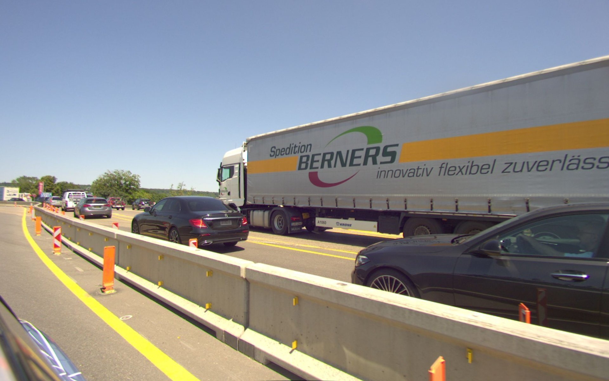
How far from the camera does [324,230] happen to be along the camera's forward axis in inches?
512

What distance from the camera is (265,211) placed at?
12.8 meters

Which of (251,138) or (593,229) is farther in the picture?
(251,138)

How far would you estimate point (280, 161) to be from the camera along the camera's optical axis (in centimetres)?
1217

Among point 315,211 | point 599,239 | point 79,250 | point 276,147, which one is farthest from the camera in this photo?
point 315,211

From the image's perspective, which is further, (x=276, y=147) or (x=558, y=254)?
(x=276, y=147)

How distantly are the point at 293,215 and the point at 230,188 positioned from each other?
183 inches

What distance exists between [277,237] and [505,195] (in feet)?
25.3

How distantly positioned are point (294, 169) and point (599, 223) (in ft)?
30.5

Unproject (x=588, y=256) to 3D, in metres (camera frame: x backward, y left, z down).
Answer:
(-2.68, -2.44, 0.55)

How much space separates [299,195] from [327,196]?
140 cm

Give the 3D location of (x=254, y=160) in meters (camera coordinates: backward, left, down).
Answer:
(-13.45, 1.91, -1.20)

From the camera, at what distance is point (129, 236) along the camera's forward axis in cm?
1195

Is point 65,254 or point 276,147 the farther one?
point 276,147

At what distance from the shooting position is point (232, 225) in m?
8.32

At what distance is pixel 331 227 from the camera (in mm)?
12779

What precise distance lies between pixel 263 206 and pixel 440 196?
8.95 metres

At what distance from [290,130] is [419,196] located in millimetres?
5536

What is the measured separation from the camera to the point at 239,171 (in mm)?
14468

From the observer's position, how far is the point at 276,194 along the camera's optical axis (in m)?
12.3

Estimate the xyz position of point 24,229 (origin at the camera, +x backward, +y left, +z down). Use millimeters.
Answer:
(-14834, 12906, 1834)

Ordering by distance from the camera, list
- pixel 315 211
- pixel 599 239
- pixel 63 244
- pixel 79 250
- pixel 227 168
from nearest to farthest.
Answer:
1. pixel 599 239
2. pixel 79 250
3. pixel 63 244
4. pixel 315 211
5. pixel 227 168

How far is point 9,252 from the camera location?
851 cm
